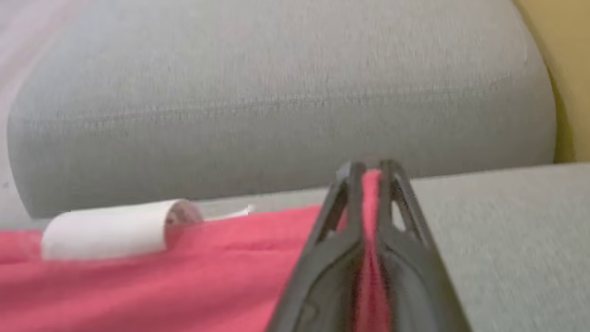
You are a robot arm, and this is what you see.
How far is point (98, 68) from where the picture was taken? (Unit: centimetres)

47.0 centimetres

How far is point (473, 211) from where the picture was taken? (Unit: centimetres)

25.3 centimetres

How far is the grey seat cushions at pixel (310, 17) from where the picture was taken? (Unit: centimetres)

45.9 centimetres

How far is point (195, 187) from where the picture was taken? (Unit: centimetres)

44.6 centimetres

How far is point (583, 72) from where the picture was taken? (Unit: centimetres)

38.2 centimetres

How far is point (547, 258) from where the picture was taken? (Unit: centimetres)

21.6 centimetres

